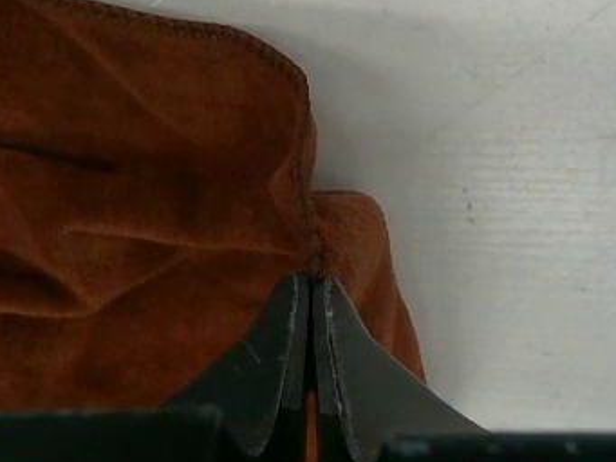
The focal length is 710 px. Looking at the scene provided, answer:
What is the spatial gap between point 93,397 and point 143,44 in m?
0.131

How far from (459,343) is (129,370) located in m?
0.121

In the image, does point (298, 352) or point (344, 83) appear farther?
point (344, 83)

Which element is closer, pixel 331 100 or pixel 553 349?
pixel 331 100

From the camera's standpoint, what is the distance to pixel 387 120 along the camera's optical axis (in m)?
0.224

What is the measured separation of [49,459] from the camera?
0.109ft

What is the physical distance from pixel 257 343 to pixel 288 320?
1.2 centimetres

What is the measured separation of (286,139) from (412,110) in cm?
4.1

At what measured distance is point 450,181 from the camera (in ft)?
0.751

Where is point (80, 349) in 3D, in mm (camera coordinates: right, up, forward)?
(-82, -43, 260)

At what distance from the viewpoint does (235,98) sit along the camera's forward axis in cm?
22.3

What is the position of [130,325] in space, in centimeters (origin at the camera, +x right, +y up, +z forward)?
(-6.4, -3.4, 25.9)

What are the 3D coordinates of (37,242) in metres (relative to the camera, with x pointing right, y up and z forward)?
(-0.092, -0.004, 0.242)

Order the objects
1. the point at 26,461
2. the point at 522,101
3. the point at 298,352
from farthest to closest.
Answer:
1. the point at 522,101
2. the point at 298,352
3. the point at 26,461

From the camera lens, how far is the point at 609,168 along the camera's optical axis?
0.222 metres

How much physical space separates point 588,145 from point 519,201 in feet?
0.090

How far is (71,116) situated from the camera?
0.236 metres

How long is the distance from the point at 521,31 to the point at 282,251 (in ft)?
0.329

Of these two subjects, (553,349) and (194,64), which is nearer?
(194,64)

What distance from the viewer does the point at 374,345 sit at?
10.4 cm

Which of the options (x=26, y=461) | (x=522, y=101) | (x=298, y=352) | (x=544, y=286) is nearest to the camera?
(x=26, y=461)

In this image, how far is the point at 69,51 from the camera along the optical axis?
0.747ft

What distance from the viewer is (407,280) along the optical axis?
0.242 metres
